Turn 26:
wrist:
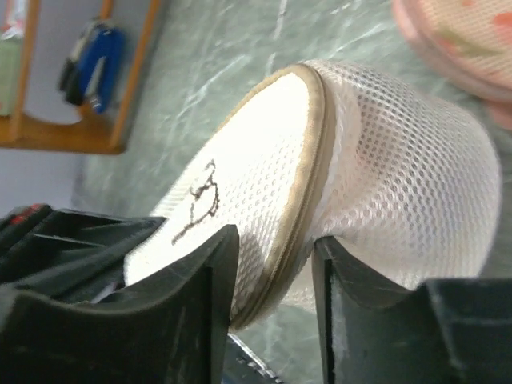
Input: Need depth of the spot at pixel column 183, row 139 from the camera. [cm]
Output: 49.2
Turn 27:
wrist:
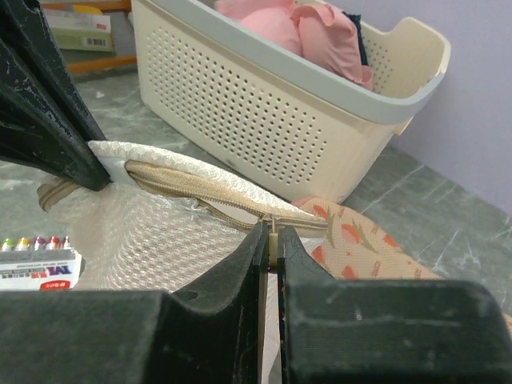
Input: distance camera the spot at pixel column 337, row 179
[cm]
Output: 39.2
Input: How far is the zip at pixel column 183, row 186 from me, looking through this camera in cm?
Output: 15.6
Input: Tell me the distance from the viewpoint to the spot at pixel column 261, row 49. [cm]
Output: 32.2
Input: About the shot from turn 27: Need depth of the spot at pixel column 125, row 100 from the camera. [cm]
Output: 52.5
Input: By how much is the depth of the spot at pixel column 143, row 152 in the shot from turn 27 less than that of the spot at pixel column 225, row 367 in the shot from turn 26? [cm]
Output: 26.6
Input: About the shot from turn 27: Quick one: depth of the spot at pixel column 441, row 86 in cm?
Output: 50.3
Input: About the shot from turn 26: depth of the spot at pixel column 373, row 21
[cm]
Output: 27.9
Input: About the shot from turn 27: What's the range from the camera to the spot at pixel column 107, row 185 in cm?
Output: 17.6
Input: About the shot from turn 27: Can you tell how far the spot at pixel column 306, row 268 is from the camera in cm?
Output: 9.2
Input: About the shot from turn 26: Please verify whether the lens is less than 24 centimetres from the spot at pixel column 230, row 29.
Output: no
